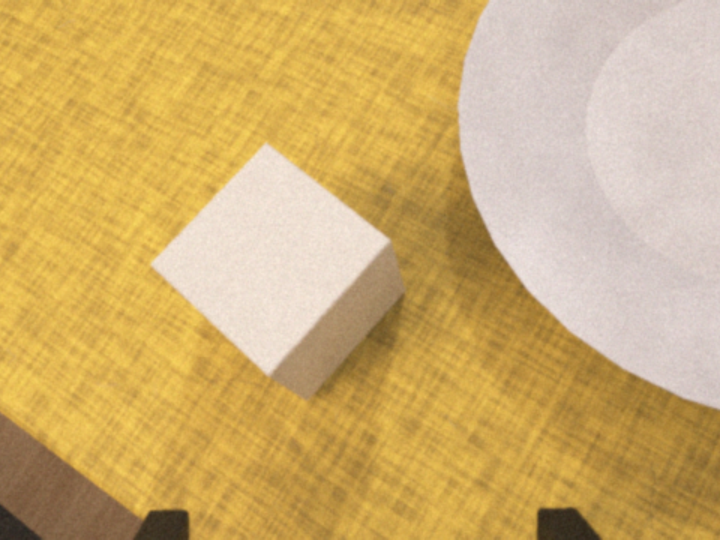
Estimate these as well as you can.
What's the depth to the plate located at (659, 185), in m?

0.198

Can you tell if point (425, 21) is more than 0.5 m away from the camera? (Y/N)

N

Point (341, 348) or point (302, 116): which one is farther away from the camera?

point (302, 116)

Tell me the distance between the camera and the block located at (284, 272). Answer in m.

0.165

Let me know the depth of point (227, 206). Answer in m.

0.172

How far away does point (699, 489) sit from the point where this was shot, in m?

0.177

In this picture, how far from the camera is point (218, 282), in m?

0.166

